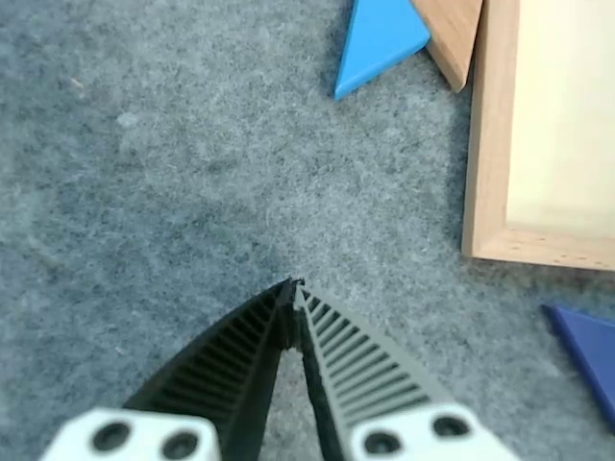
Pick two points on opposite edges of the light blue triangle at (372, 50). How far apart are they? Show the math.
Actual span ~ 1.8 cm
Edge pixels: (352, 16), (384, 70)
Span in the image = sqrt((384 - 352)**2 + (70 - 16)**2) = 63 px
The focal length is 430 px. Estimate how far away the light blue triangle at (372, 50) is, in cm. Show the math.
Distance from the camera = focal length * actual span / span in the image = 430 * 1.8 / 63 = 12.3 cm
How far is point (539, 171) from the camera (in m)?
0.136
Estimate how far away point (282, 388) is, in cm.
13.1
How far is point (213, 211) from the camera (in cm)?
13.5
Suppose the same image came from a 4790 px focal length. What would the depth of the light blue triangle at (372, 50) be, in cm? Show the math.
Distance from the camera = focal length * actual span / span in the image = 4790 * 1.8 / 63 = 136.9 cm
